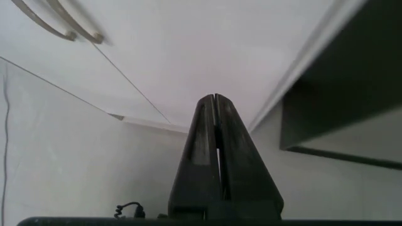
Please tell me the depth of pixel (283, 139) as seen from the camera.
=> About 93.7 centimeters from the camera.
Please tell me the depth of pixel (281, 181) as seen from the camera.
=> About 89.6 centimeters from the camera.
Pixel (281, 181) from pixel (283, 139), distance?
=> Straight line: 18.6 centimeters.
